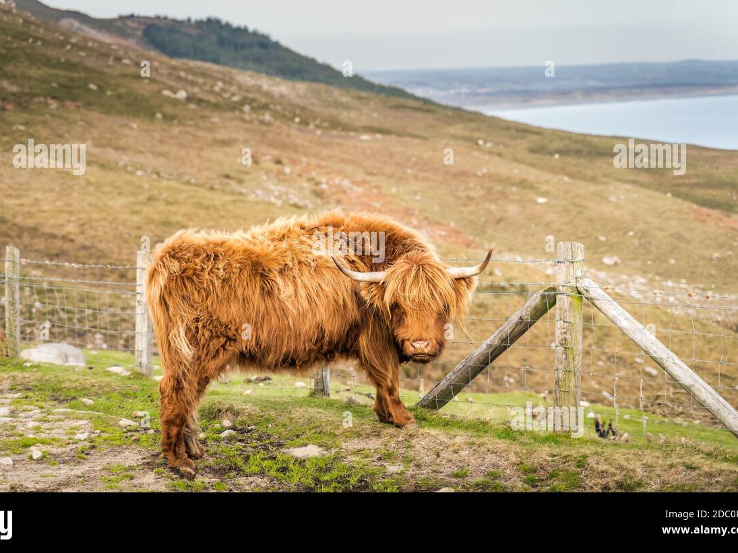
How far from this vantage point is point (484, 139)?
49.9 metres

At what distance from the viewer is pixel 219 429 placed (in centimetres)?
728

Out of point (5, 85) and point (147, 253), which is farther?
point (5, 85)

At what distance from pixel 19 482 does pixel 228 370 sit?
185 centimetres

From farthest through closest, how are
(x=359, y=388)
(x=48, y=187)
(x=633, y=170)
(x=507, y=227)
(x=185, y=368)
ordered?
(x=633, y=170), (x=507, y=227), (x=48, y=187), (x=359, y=388), (x=185, y=368)

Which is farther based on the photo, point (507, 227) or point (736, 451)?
point (507, 227)

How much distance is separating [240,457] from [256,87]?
5935 cm

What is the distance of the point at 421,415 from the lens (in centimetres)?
729

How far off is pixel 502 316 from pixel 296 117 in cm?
3107

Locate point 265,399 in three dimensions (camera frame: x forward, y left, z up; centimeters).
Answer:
(833, 120, -142)

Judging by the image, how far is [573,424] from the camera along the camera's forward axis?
663cm

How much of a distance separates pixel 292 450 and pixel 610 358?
42.7 ft

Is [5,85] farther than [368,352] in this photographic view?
Yes

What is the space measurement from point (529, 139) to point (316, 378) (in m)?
43.9

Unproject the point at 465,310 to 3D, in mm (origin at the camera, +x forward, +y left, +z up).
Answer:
(6724, -894, -313)

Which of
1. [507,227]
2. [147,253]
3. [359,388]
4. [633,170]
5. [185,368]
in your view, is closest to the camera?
[185,368]

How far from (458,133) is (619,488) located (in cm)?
4885

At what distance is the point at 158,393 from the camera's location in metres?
8.59

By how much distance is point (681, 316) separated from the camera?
20.1 meters

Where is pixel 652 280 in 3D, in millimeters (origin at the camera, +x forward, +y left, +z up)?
(23348, -9076, -130)

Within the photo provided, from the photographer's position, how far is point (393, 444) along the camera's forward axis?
649cm

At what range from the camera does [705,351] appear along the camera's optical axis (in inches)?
696

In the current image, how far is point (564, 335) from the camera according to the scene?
21.8 ft
